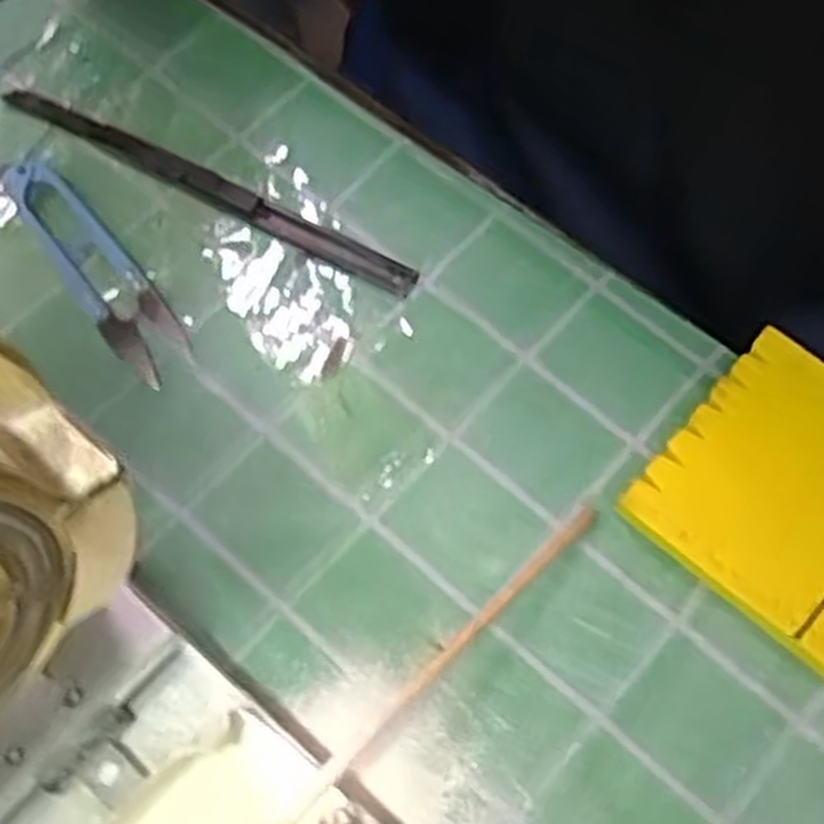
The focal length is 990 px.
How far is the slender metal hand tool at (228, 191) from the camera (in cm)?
36.1
